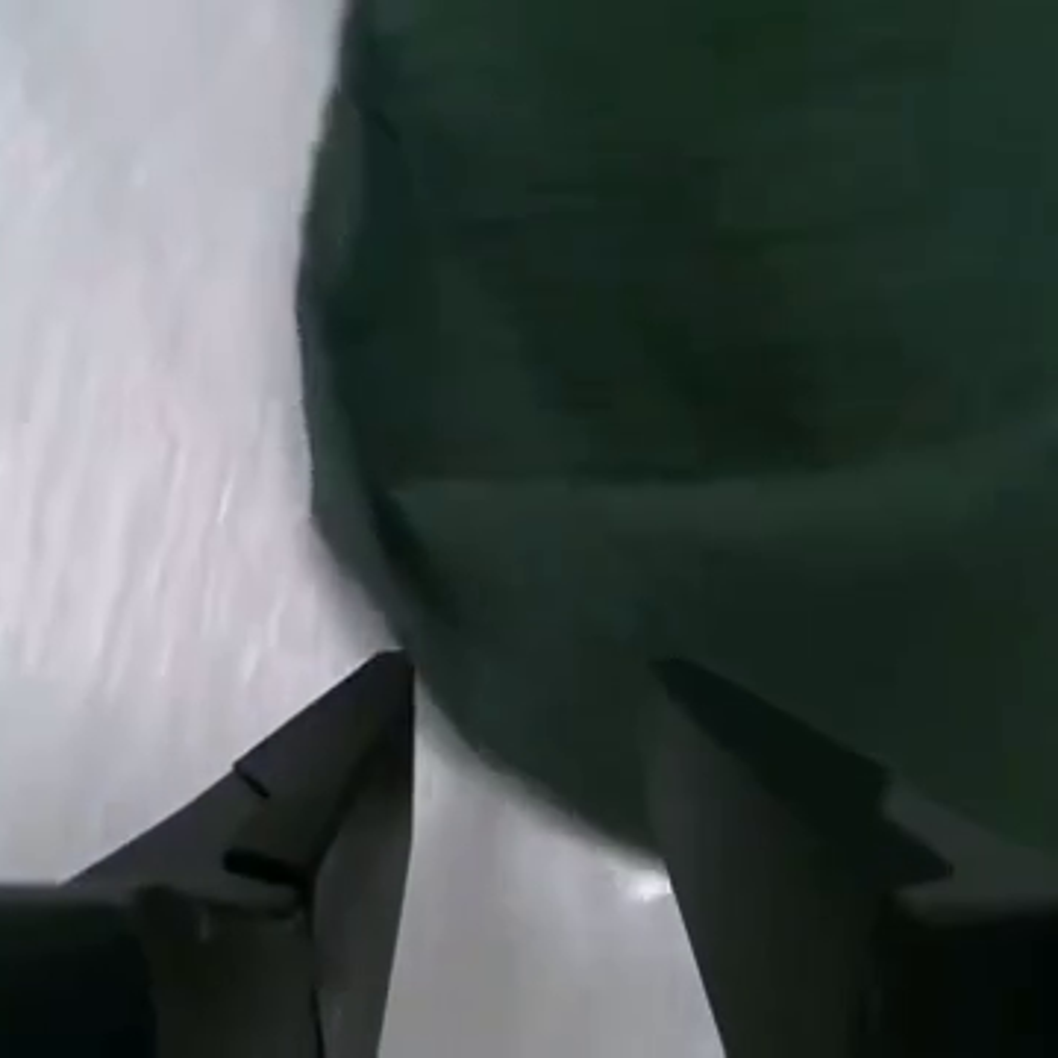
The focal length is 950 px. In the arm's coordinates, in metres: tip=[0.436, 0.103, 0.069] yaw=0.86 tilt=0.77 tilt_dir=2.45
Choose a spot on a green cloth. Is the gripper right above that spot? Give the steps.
Green cloth: at (839, 298)
Going straight down, the gripper lands at: (507, 782)
Gap right in the image ≈ 0.066 m
Gap up in the image ≈ 0.089 m
Image right, in the arm's axes = (cos(yaw), sin(yaw)) = (cos(0.86), sin(0.86)) = (0.652, 0.758)
Image up, in the arm's axes = (-sin(yaw), cos(yaw)) = (-0.758, 0.652)
Move = gap right × image right + gap up × image up = 0.066 × (0.652, 0.758) + 0.089 × (-0.758, 0.652) = (-0.024, 0.108) m
New position = tip + move = (0.436, 0.103) + (-0.024, 0.108) = (0.412, 0.211) m
Length of the move = √((-0.024)² + 0.108²) = 0.111 m
Lined up (within 0.02 m)? 0.111 ≥ 0.02, so no
